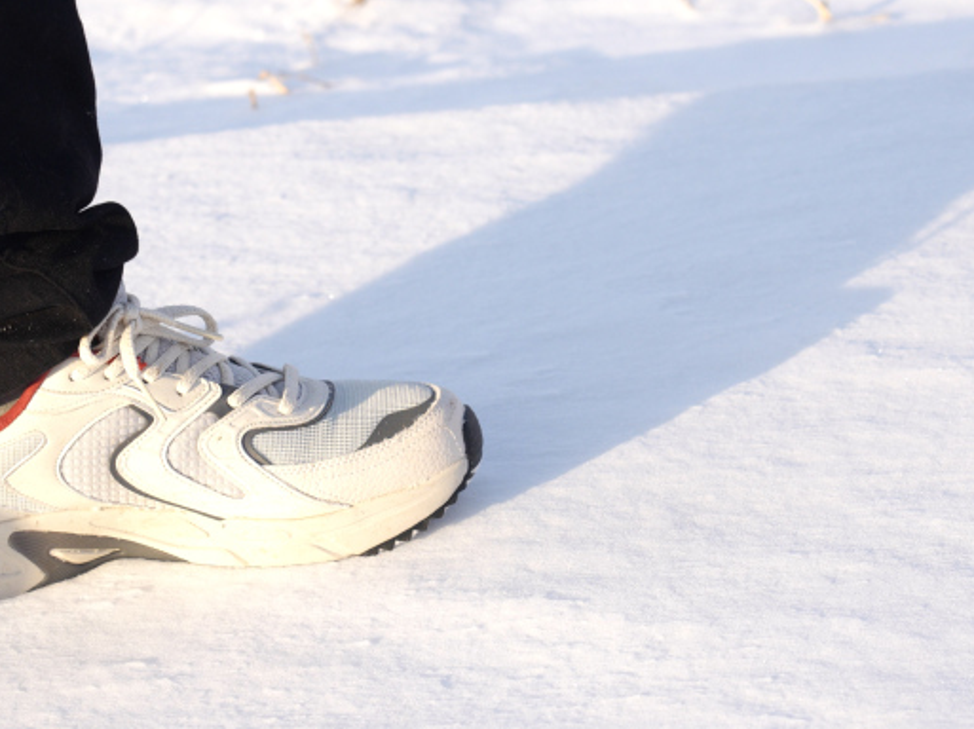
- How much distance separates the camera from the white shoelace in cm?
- 89.7 centimetres
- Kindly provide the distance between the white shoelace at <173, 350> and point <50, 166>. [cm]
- 11.2 centimetres
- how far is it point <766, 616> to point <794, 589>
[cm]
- 2.4 centimetres
